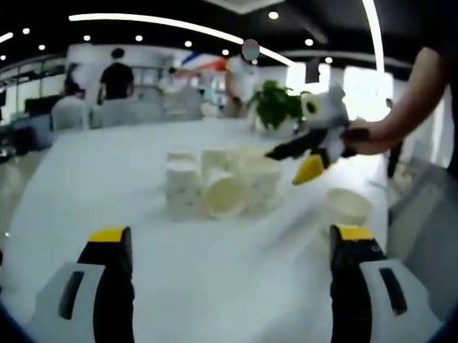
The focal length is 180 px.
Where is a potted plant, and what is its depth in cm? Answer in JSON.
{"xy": [274, 107], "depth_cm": 84.6}
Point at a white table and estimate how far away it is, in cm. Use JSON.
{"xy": [93, 190], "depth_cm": 29.3}
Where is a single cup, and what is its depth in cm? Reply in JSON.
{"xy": [347, 206], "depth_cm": 19.6}
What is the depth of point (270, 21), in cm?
308.0
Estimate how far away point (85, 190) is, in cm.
28.6
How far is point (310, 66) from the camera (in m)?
2.039
